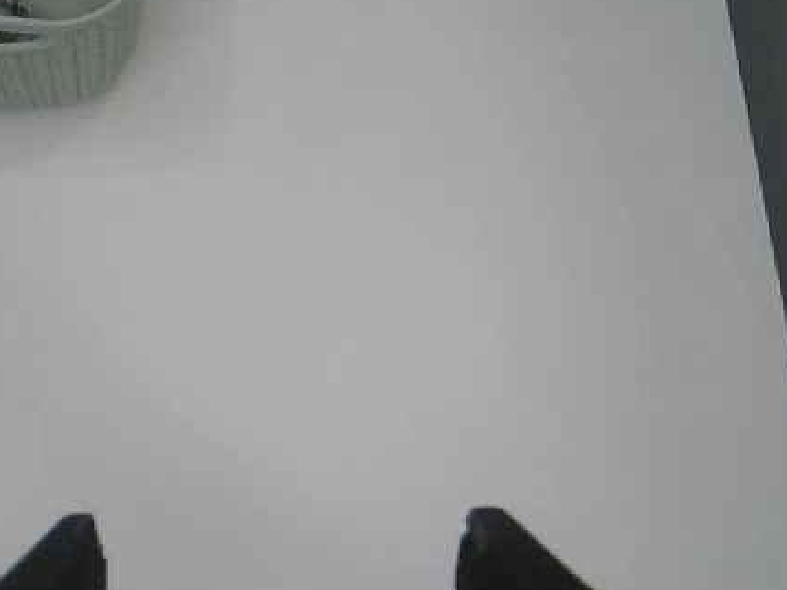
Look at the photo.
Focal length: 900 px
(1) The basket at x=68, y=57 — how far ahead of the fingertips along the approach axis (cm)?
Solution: 29.2 cm
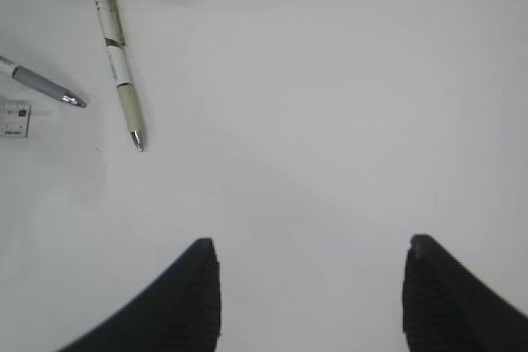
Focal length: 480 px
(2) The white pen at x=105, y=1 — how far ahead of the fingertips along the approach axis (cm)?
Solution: 31.6 cm
